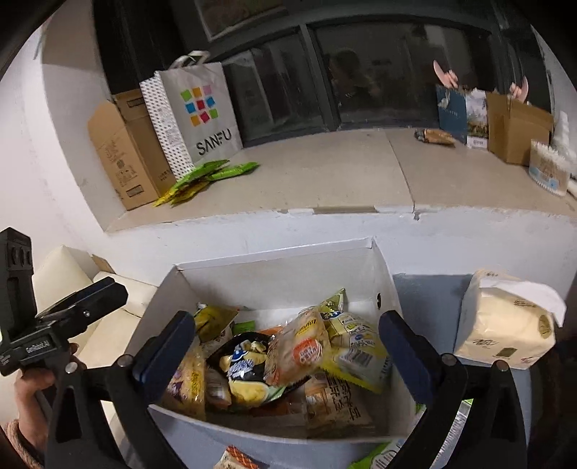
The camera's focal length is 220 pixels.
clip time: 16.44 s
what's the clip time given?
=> 16.44 s
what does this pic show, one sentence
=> A gripper's black fingers in front of a white bin of snack packets, with a cluttered window ledge behind.
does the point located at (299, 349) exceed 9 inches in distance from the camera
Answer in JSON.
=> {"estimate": false}
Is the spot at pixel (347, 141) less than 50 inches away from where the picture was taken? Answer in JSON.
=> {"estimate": true}
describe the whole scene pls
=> A black gripper is held over a white bin full of packaged snacks on a grey-blue surface. Behind it is a ledge with a paper bag, cardboard boxes and some green packets, below dark windows. Part of a hand is visible at the left edge, next to a black device.
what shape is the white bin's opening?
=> It's roughly rectangular.
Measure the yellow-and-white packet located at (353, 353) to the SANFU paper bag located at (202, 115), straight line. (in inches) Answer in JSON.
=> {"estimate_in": 31.0}
